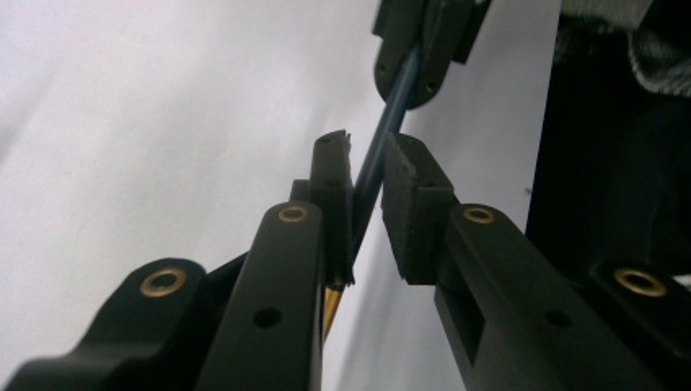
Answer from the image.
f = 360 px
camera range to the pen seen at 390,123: 0.109m
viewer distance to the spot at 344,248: 0.088m
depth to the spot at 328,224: 0.086m
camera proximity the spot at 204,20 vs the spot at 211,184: The spot at 211,184
